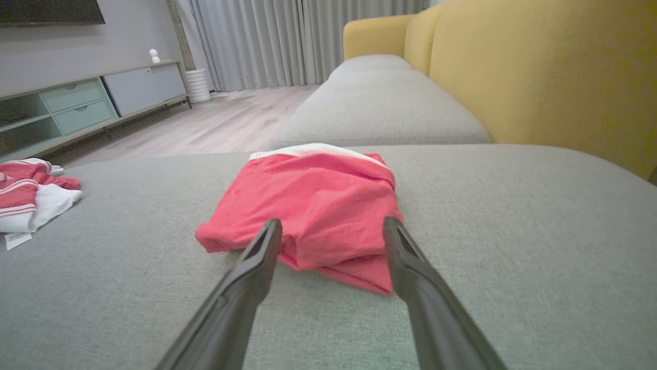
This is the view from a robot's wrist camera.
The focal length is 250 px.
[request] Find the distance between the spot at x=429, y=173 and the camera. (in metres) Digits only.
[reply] 0.330
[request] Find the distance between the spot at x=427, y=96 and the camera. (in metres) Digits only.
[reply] 0.811
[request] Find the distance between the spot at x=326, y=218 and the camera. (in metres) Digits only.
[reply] 0.187
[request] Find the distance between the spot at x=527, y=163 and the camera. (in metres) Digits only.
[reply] 0.347
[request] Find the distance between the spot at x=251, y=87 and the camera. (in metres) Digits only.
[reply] 3.605
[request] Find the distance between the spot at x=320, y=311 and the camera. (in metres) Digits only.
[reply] 0.184
